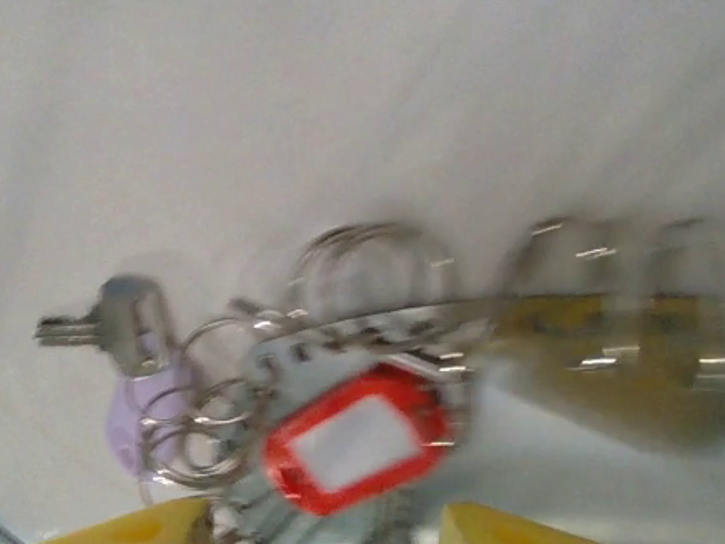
If we keep only the pixel columns to the right of the red tag near (374,431)'s center, is the key near (127,323)'s center kept? no
If a vertical crop line were drawn between the red tag near (374,431) and the key near (127,323), which side, right or left, should you keep to retain the red tag near (374,431)? right
When handing tools across in bottom-to-top image order, which of the red tag near (374,431) or the key near (127,323) passes over last? the key
